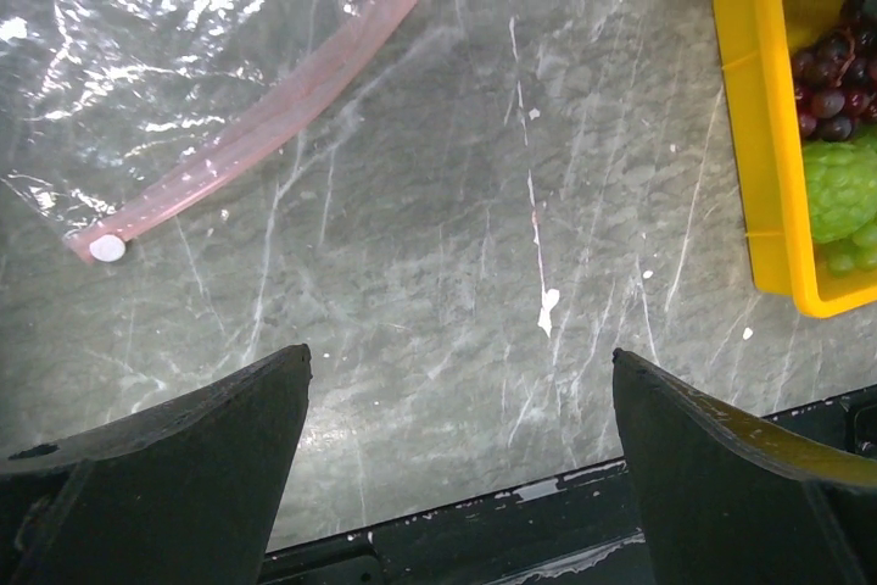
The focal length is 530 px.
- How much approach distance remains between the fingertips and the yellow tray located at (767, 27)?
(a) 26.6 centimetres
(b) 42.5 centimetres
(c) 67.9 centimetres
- a
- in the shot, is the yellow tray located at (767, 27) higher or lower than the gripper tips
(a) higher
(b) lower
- a
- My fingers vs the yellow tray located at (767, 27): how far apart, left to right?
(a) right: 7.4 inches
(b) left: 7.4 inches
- a
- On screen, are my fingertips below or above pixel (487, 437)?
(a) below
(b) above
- b
